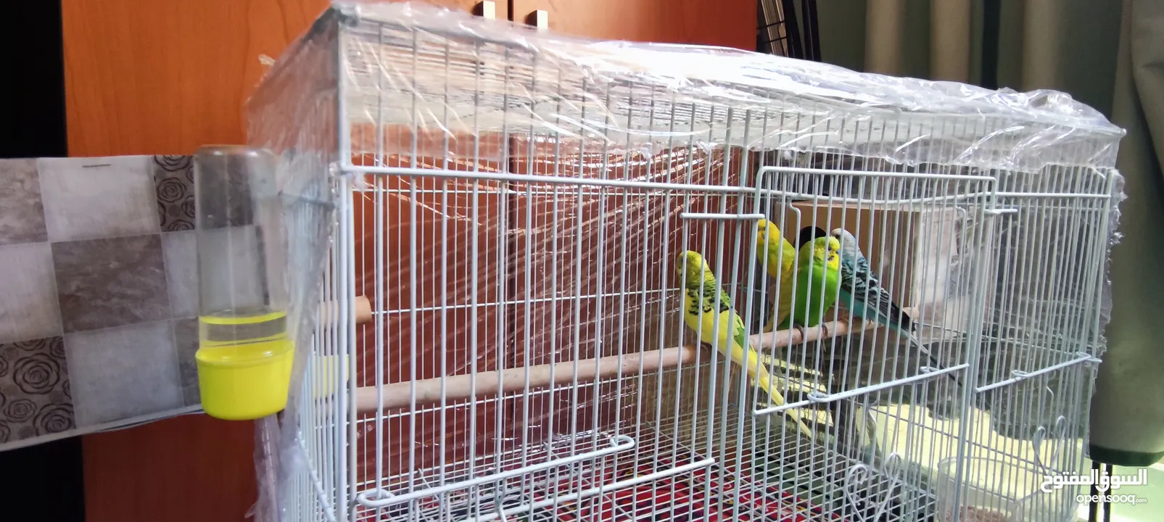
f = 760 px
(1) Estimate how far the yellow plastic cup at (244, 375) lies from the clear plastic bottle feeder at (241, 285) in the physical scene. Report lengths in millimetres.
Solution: 97 mm
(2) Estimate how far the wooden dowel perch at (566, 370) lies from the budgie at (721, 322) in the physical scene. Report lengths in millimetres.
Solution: 135 mm
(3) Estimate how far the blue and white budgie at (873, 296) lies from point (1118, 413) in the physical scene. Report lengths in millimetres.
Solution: 386 mm
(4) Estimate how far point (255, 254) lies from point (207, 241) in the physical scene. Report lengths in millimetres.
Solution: 43 mm
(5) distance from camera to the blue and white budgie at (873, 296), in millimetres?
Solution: 585 mm
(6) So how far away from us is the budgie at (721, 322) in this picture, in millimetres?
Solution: 562 mm
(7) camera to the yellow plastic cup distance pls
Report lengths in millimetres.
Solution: 418 mm
